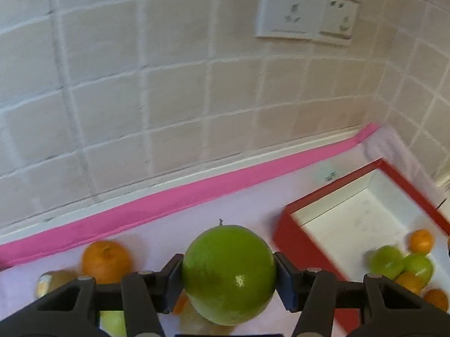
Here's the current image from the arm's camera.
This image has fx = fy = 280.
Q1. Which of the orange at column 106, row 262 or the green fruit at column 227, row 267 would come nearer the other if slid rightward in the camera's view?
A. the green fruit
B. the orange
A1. B

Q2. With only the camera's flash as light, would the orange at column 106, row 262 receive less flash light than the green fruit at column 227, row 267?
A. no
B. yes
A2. B

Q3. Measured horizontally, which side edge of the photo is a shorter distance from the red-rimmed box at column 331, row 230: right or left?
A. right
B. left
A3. A

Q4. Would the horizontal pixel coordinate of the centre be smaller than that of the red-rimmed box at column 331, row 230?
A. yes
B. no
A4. A

